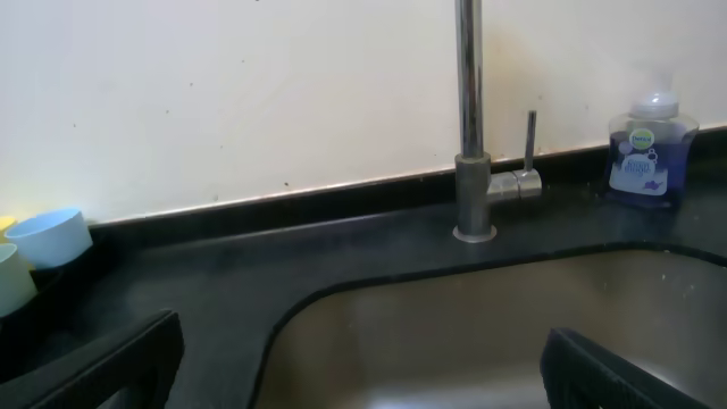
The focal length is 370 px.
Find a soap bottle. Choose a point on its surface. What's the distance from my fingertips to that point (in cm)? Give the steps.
Where the fingertips would meet: pixel (363, 340), depth ≈ 9.7 cm
Soap bottle: pixel (652, 131), depth ≈ 39.4 cm
Ahead = object depth − fingertip depth = 39.4 − 9.7 = 29.7 cm
Right of the fingertips ≈ 31.1 cm
Down from the fingertips ≈ -11.7 cm
Distance = √(ahead² + right² + down²) = √(29.7² + 31.1² + (-11.7)²) = 44.6 cm
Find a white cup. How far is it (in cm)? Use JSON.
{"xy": [18, 291], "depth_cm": 38.8}
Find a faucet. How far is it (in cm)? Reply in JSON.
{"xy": [483, 188], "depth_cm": 39.2}
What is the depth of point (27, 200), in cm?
50.4
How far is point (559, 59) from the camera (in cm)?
44.4
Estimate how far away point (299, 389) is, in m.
0.357
